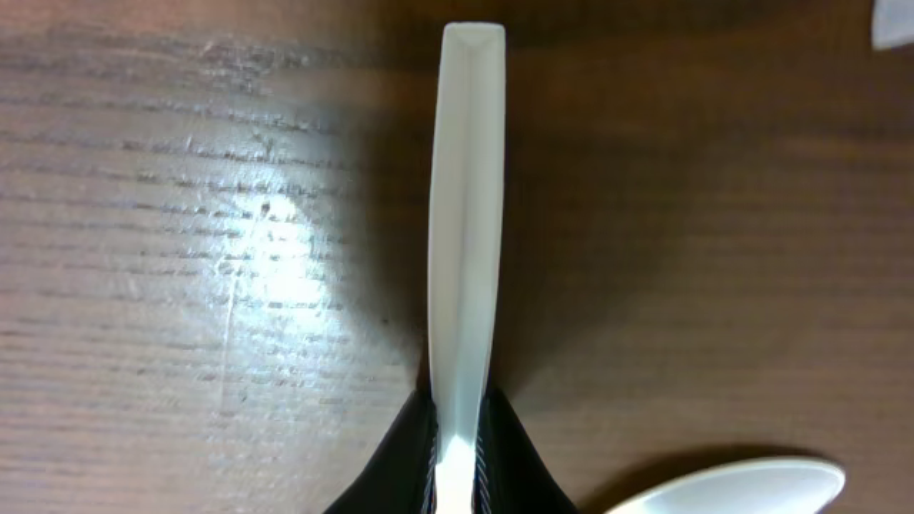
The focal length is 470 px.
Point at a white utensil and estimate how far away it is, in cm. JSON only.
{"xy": [467, 157], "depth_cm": 6.9}
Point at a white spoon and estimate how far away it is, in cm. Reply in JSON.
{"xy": [766, 486], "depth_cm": 10.6}
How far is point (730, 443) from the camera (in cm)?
10.2
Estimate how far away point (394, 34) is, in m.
0.062
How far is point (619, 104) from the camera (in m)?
0.067
